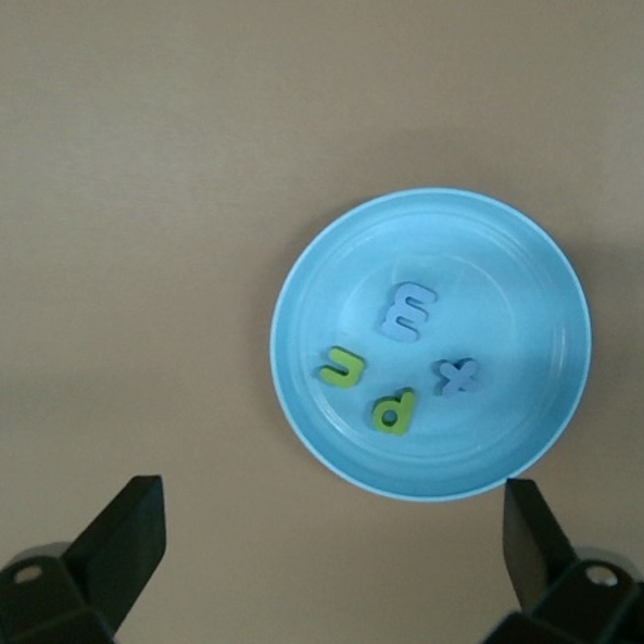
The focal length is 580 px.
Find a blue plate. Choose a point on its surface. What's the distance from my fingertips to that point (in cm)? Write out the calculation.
Where the fingertips would meet: pixel (333, 511), depth ≈ 16.4 cm
Blue plate: pixel (430, 345), depth ≈ 38.1 cm
Forward = object depth - fingertip depth = 38.1 - 16.4 = 21.7 cm
Right of the fingertips ≈ 5.0 cm
Down from the fingertips ≈ -2.8 cm
Straight-line distance = sqrt(forward^2 + right^2 + down^2) = sqrt(21.7^2 + 5.0^2 + (-2.8)^2) = 22.4 cm
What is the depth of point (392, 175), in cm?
37.0
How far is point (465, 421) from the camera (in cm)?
38.9
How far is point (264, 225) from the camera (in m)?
0.372
